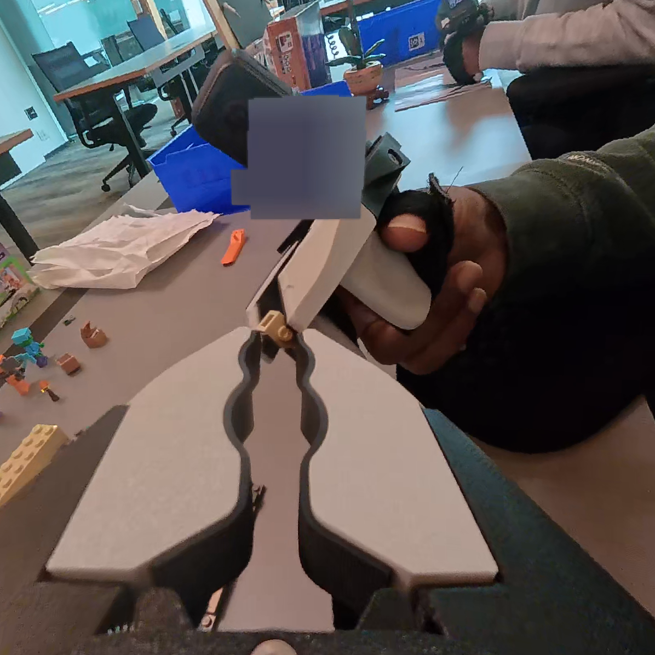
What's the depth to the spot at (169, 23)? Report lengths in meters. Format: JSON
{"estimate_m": 5.163}
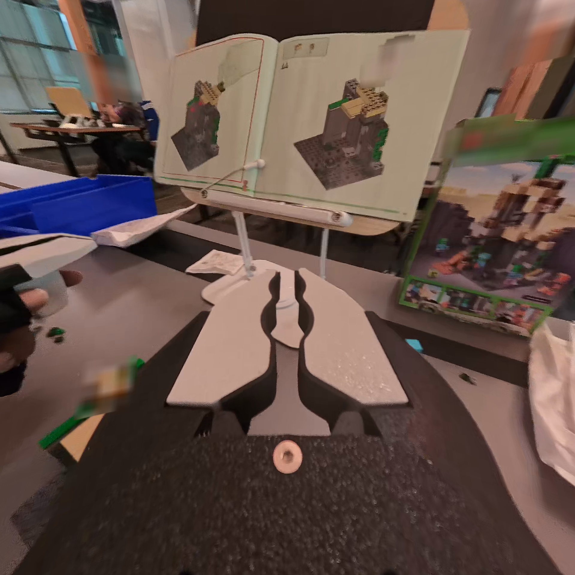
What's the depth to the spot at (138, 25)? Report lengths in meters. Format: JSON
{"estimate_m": 4.068}
